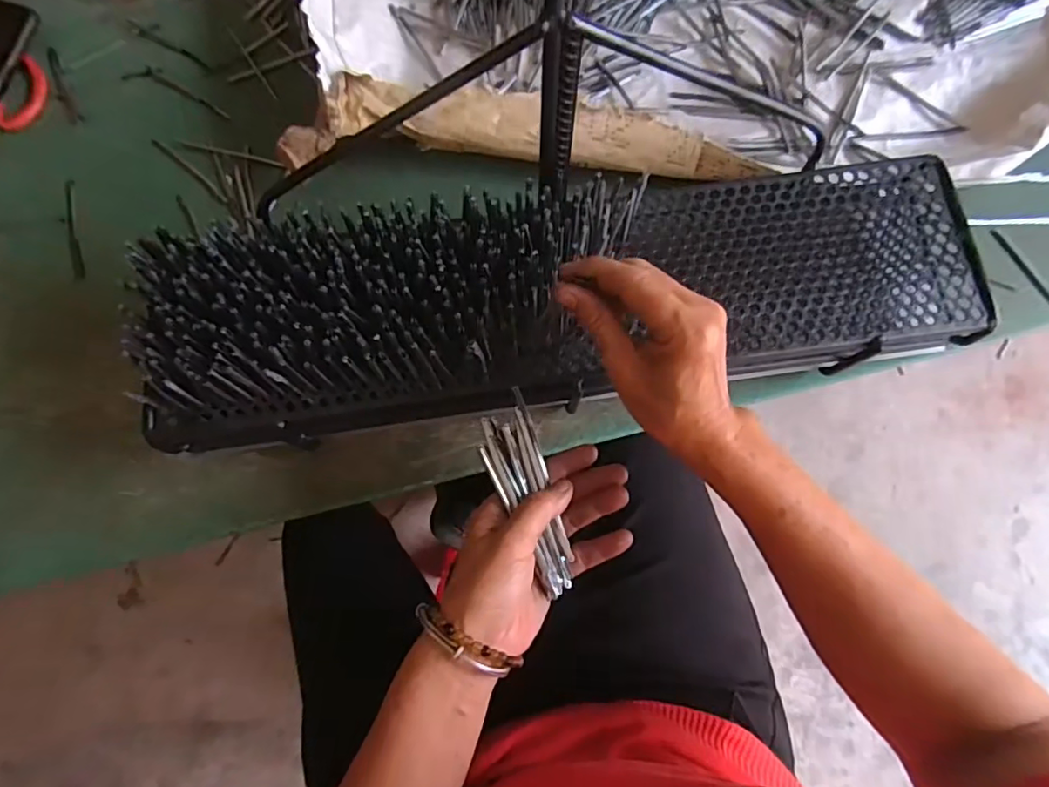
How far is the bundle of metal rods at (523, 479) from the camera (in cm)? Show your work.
Edges: (498, 415), (554, 600)
True size ≈ 12.3 cm
Size in pixels = sqrt((554 - 498)^2 + (600 - 415)^2) = 193 px
Focal length ≈ 560 px
Depth = focal length * true size / size in pixels = 560 * 12.3 / 193 = 35.7 cm
